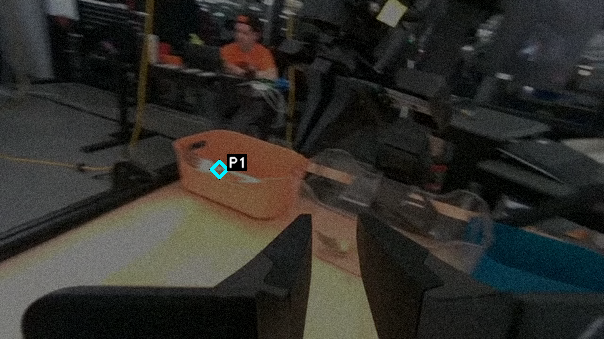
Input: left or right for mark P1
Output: Left.
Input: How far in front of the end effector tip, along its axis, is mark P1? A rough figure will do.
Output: 390 mm.
